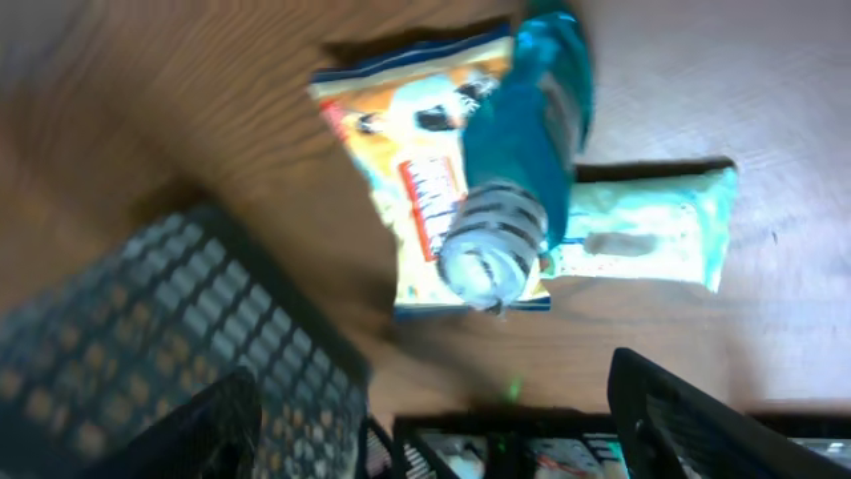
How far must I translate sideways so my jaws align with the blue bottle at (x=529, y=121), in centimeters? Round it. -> Right: 4 centimeters
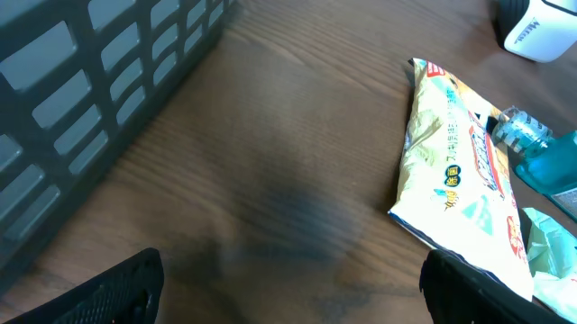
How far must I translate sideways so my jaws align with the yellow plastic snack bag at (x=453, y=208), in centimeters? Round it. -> Right: 11 centimeters
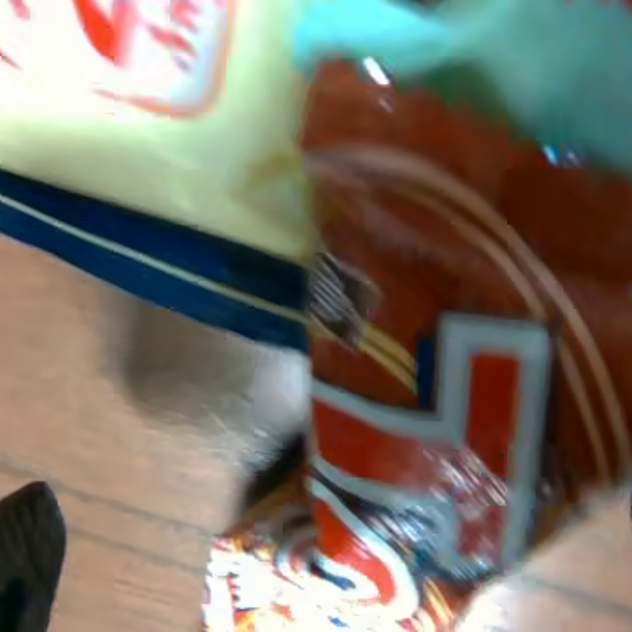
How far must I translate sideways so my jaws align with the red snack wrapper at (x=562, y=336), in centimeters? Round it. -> Right: 3 centimeters
